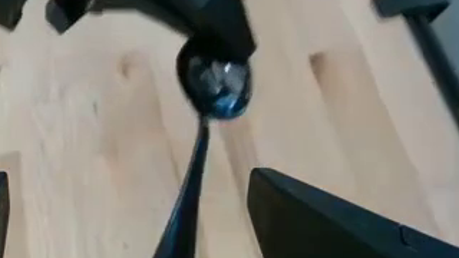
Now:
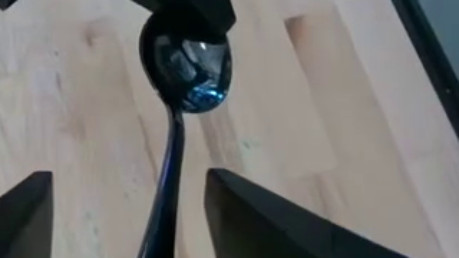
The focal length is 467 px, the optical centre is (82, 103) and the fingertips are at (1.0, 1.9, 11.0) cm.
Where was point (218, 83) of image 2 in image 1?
[239, 97]
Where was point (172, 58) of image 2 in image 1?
[201, 76]
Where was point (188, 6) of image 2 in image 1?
[216, 34]
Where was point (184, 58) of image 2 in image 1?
[211, 76]
